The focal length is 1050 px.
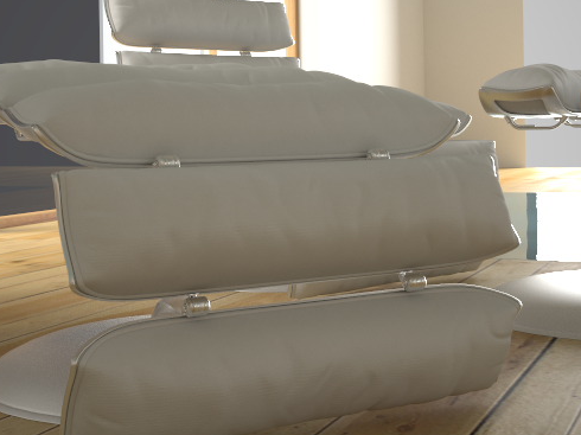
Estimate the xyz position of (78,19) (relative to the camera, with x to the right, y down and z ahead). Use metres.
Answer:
(-0.82, -0.77, 4.02)

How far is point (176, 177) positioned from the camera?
1.05 meters

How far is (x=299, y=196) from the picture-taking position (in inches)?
43.7

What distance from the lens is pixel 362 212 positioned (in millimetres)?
1143

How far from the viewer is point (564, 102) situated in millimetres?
1693

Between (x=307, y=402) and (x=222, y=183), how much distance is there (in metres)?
0.25

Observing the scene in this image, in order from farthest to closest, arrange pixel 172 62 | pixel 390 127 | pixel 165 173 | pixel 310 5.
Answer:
pixel 310 5 → pixel 172 62 → pixel 390 127 → pixel 165 173

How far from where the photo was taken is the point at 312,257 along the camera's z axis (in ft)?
3.69

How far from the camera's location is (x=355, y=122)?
128 cm

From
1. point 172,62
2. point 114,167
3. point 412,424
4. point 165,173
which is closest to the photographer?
point 165,173

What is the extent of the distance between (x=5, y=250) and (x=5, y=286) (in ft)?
2.25

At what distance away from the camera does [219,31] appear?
8.48 ft

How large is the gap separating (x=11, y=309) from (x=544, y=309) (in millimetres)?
975

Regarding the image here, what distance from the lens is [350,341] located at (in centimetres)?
115

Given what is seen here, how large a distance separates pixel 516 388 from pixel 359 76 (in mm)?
5270

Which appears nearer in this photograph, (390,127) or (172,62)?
(390,127)

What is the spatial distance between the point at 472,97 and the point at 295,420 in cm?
678

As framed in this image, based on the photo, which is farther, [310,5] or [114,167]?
[310,5]

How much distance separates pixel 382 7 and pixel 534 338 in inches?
215

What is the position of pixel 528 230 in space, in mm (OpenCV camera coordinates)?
(736, 38, 3290)

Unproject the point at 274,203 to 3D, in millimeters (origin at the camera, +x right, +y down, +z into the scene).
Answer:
(-17, -15, 1090)

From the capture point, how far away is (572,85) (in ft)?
5.73

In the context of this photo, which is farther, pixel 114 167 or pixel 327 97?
pixel 327 97
